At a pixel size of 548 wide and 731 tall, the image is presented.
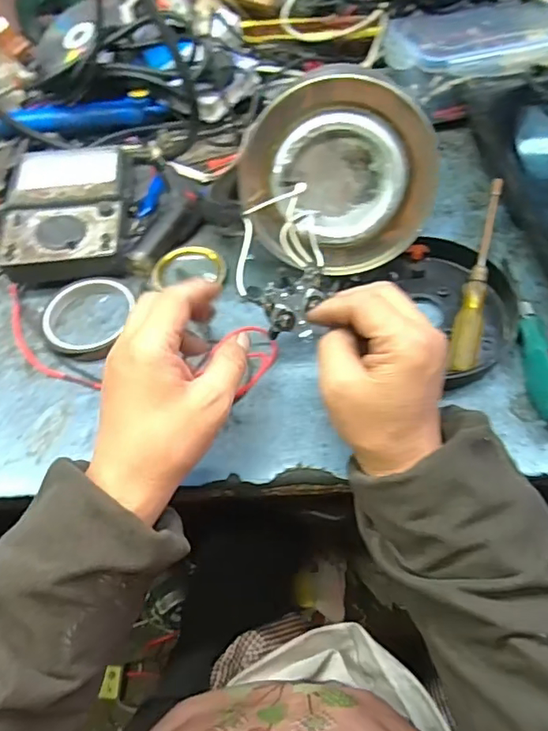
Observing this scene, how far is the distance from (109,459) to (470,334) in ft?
0.982

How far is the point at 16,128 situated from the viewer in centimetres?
61.0

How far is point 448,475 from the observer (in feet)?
1.058

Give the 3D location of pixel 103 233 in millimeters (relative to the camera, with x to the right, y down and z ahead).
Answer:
(-167, -129, 516)

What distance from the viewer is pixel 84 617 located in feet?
0.985

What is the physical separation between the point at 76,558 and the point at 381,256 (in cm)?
33.1

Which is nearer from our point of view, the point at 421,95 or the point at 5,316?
the point at 5,316

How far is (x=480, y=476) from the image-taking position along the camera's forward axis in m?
0.331

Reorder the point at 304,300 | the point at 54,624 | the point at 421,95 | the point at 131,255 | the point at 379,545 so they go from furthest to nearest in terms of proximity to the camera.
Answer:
the point at 421,95, the point at 131,255, the point at 304,300, the point at 379,545, the point at 54,624

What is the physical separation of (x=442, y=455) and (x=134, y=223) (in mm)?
408

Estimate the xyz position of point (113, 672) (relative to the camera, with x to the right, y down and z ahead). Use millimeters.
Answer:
(-311, 594, 1026)

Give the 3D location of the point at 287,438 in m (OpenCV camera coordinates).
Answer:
(0.010, 0.058, 0.422)

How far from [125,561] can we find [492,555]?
8.54 inches

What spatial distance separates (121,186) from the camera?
55.9 centimetres

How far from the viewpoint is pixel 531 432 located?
16.38 inches

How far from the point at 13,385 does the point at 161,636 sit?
2.612ft

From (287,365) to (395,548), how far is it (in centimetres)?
18.0

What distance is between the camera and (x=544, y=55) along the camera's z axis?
58.7 centimetres

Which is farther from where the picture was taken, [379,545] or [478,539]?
[379,545]

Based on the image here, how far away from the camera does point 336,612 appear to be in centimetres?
104.0

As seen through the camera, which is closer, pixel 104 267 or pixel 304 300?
pixel 304 300

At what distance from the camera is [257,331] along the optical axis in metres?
0.474

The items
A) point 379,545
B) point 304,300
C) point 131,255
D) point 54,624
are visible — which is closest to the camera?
point 54,624
